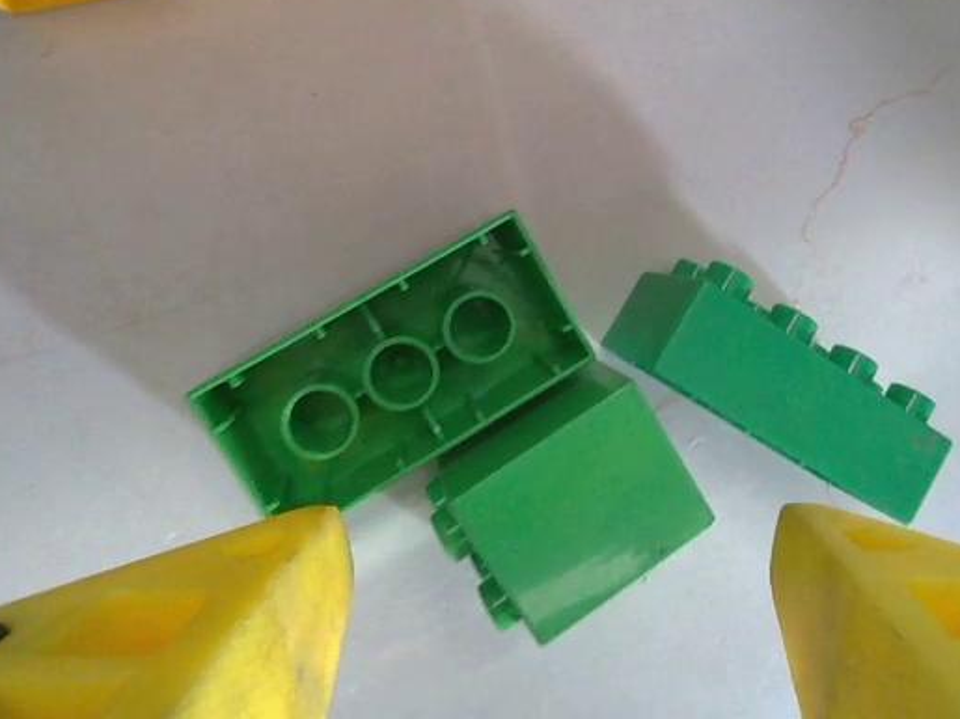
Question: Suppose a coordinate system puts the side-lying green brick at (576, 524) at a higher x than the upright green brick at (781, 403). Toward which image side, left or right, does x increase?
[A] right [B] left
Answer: B

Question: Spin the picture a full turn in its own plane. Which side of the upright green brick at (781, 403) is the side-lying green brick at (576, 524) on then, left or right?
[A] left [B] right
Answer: A

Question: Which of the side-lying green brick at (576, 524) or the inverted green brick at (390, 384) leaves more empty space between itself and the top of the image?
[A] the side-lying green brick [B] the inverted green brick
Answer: A

